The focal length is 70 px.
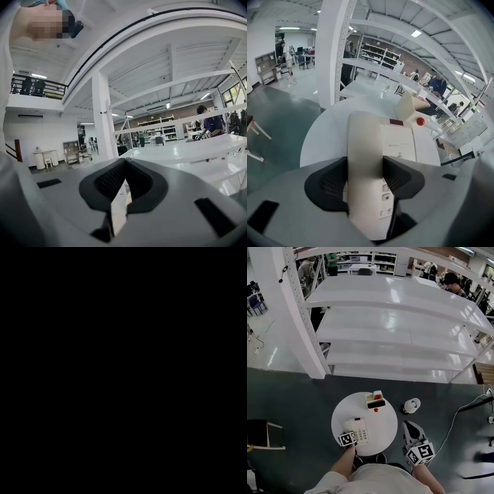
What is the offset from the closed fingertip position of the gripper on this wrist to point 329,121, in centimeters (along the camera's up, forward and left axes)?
(5.9, 7.9, 11.5)

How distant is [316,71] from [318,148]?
945 millimetres

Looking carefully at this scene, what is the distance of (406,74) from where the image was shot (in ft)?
15.43

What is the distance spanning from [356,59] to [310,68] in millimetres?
4507

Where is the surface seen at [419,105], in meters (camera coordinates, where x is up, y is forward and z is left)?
(0.070, 0.263, -0.201)

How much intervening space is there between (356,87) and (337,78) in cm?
45.0

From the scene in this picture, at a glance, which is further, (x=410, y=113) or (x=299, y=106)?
(x=299, y=106)

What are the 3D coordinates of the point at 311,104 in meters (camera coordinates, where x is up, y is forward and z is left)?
(0.352, 1.073, 1.072)

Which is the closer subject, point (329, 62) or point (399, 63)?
point (329, 62)

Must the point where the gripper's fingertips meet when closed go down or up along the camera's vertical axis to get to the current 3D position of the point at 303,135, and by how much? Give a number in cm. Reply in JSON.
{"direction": "down", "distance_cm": 10.5}

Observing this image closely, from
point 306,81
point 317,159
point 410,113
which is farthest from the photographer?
point 306,81

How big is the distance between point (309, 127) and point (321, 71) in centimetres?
73.0

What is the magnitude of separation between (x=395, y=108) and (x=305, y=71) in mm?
4693

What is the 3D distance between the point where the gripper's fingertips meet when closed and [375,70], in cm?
83.5

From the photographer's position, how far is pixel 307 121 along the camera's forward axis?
0.84m

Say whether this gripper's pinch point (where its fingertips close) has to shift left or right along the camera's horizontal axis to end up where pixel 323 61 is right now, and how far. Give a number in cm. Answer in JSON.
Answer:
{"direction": "left", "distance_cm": 46.7}

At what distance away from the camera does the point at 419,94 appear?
26.7 cm

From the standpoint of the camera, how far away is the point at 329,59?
1.673 feet

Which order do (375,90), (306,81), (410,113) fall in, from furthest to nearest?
(306,81) > (375,90) > (410,113)

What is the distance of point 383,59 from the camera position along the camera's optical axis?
4.09 m

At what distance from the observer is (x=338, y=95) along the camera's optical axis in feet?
3.15

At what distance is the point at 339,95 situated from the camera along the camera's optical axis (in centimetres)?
96.3

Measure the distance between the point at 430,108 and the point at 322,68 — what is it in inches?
39.20

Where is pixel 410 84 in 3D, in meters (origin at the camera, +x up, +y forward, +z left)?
(0.430, 0.708, -0.457)

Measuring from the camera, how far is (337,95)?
957 millimetres

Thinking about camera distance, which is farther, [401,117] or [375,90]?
[375,90]

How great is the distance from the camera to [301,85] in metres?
1.49
